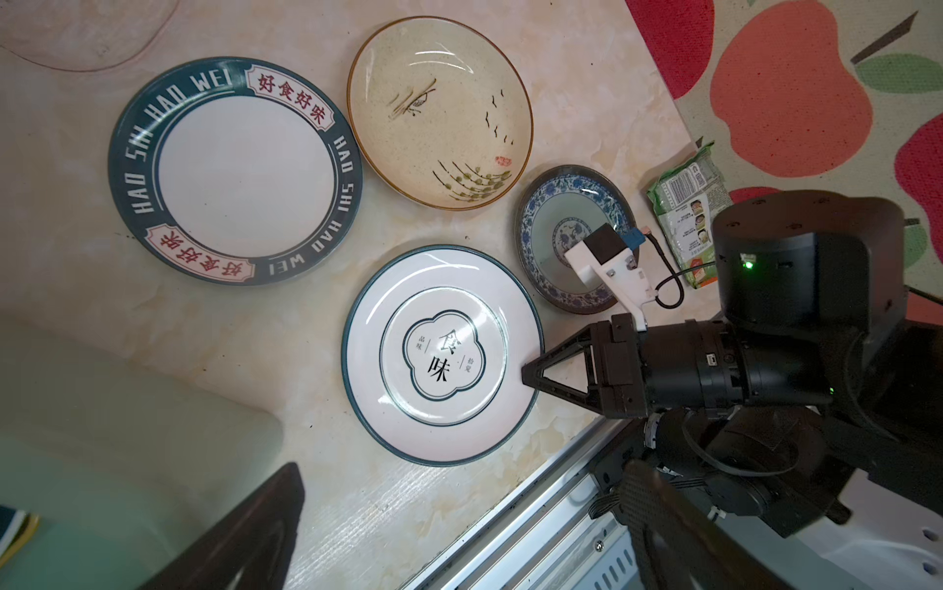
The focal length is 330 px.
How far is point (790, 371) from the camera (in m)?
0.193
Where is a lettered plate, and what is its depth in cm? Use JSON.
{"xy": [237, 175], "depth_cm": 27.8}
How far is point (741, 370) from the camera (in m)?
0.204
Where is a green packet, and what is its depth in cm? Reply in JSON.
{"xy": [689, 197], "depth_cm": 39.9}
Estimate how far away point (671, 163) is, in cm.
42.1
